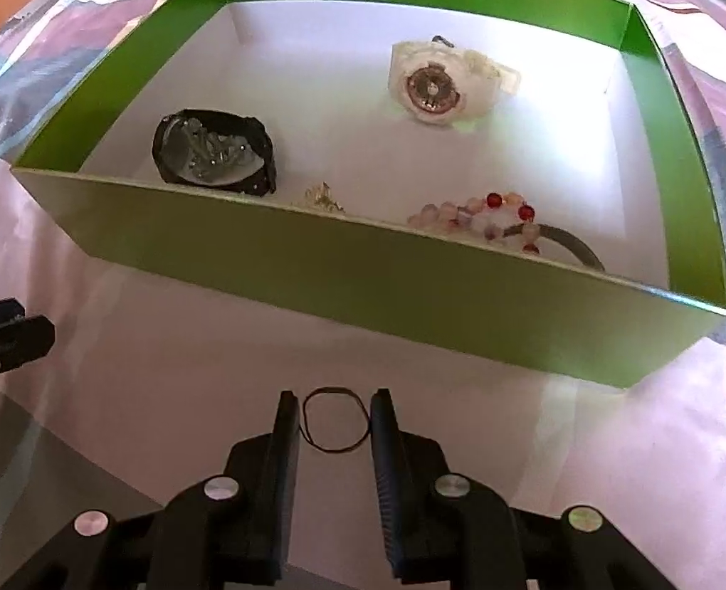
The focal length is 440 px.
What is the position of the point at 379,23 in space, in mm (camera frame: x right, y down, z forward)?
(13, -179, 251)

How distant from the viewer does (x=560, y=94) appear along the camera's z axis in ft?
0.796

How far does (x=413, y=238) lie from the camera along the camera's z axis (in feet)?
0.368

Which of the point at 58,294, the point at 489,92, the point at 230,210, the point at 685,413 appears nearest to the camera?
the point at 230,210

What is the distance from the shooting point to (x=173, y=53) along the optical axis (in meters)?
0.225

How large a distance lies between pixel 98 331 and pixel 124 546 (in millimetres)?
151

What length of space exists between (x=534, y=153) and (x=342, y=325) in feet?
0.466

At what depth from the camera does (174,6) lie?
21.0cm

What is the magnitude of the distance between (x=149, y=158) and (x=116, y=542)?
23.2 centimetres

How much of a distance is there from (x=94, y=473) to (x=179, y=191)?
0.127 metres

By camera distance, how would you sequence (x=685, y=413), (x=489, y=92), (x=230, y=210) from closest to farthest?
1. (x=230, y=210)
2. (x=685, y=413)
3. (x=489, y=92)

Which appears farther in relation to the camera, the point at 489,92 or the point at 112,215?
the point at 489,92

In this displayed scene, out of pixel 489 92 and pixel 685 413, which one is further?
pixel 489 92

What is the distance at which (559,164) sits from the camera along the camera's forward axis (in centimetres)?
21.4

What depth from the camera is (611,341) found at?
0.421 ft

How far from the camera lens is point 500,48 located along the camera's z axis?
0.787ft

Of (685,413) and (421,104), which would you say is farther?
(421,104)

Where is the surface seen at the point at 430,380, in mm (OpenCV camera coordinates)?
(26, 33, 166)

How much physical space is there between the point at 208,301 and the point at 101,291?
6.4 centimetres

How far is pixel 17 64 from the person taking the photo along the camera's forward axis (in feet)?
1.157

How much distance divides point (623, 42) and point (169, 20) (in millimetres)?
279

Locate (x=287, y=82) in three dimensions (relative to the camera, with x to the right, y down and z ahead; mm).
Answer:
(-47, -138, 258)

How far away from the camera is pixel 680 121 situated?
13.5cm
